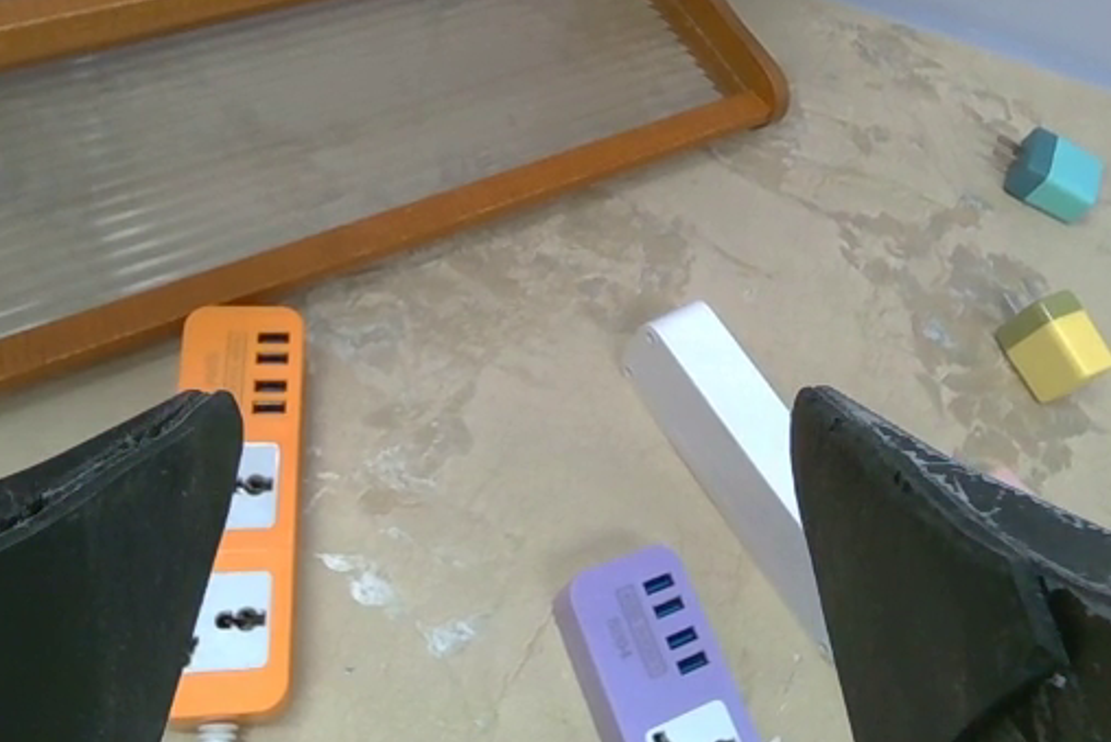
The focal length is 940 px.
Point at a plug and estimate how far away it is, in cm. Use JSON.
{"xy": [1053, 178], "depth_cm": 54.5}
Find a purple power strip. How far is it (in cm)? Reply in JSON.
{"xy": [665, 703], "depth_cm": 34.7}
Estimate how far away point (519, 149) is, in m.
0.51
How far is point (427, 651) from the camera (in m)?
0.37
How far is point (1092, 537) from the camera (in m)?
0.09
